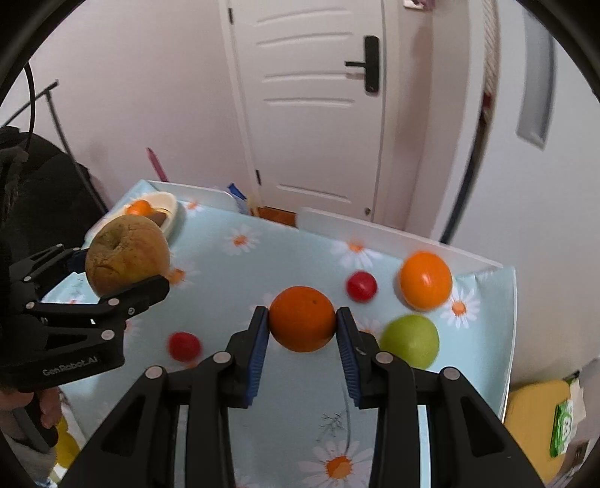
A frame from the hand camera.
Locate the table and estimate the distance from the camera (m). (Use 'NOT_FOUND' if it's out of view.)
column 285, row 398, 0.17 metres
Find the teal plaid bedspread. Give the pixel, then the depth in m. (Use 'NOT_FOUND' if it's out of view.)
NOT_FOUND
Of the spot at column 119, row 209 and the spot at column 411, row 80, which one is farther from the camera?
the spot at column 411, row 80
